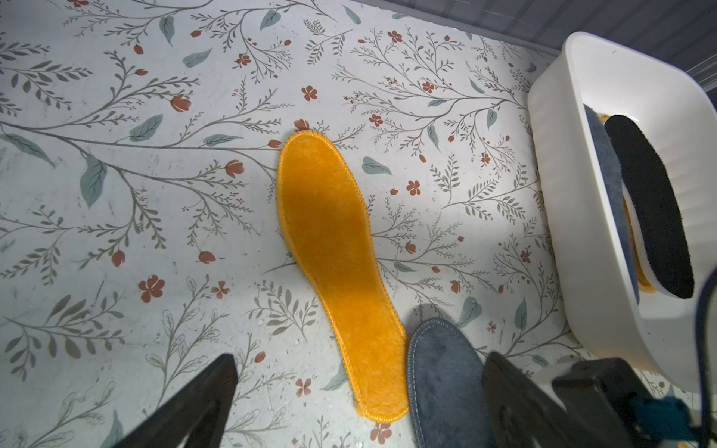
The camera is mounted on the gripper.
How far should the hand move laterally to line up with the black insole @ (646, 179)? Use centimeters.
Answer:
About 35.9 centimeters to the right.
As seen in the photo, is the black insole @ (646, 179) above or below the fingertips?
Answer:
The black insole @ (646, 179) appears above the fingertips in the photo.
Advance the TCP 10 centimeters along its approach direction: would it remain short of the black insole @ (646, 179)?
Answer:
Yes
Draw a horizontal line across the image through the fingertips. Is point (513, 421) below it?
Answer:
Yes.
